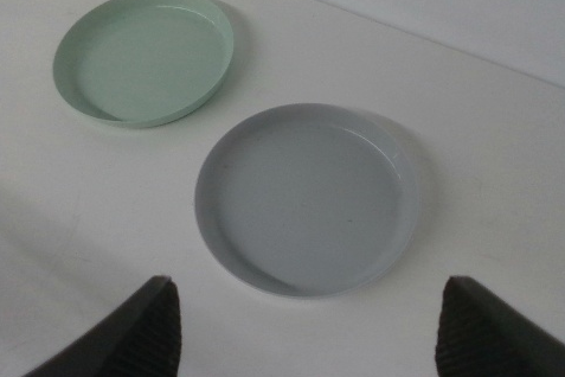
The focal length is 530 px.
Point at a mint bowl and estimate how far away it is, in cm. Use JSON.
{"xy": [143, 57], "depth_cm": 56.3}
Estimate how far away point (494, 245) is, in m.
0.414
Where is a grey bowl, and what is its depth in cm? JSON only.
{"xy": [306, 197], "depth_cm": 45.1}
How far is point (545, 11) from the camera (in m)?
0.465
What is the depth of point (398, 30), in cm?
54.8
